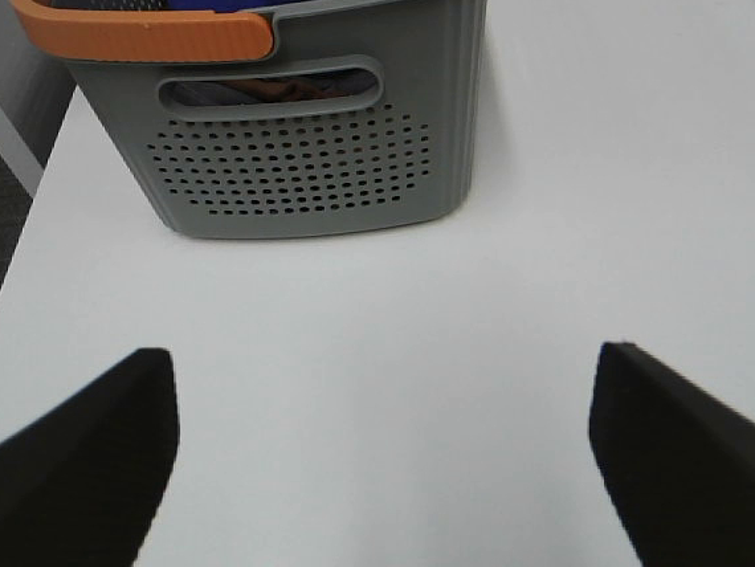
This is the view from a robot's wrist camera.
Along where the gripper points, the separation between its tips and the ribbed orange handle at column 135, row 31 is 0.237m.
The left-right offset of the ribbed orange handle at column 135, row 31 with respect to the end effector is 0.119m left.
